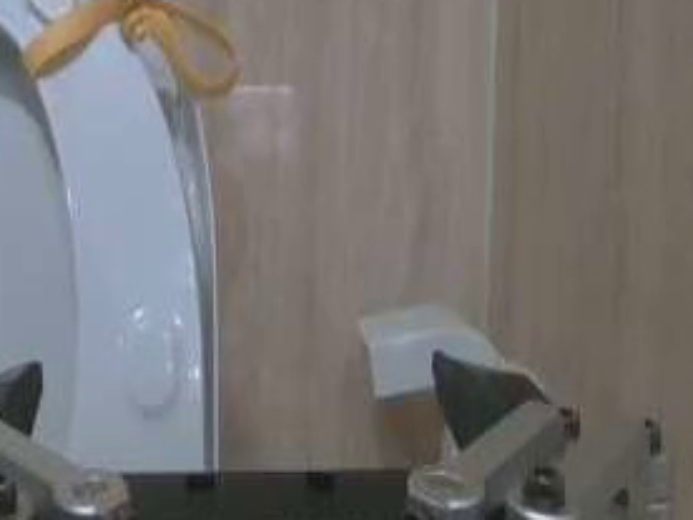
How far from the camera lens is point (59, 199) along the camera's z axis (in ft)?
1.819

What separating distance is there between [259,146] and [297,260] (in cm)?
7.7

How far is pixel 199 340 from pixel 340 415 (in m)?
0.209

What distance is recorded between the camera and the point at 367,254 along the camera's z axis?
682 millimetres

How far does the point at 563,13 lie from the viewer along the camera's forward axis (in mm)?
601

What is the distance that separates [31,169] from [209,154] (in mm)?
162

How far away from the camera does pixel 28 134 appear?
556 millimetres

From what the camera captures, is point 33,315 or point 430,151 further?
point 430,151

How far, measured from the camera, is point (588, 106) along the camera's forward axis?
1.840 ft

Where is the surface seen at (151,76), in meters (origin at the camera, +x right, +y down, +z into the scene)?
(-0.133, -0.093, 0.535)

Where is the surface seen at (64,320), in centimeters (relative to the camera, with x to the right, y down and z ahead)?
(-19.7, 3.2, 54.8)

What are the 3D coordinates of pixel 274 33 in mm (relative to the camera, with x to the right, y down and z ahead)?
(-62, -144, 678)

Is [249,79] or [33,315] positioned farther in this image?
[249,79]

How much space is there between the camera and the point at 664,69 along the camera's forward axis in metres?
0.470

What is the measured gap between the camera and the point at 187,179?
541 millimetres

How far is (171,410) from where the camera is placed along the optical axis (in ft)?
1.585

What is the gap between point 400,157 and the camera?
68.8 cm

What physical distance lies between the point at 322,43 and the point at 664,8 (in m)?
0.289

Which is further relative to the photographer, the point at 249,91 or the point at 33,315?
the point at 249,91

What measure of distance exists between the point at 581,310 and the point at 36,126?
1.265 feet

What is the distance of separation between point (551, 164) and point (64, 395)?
0.367 meters
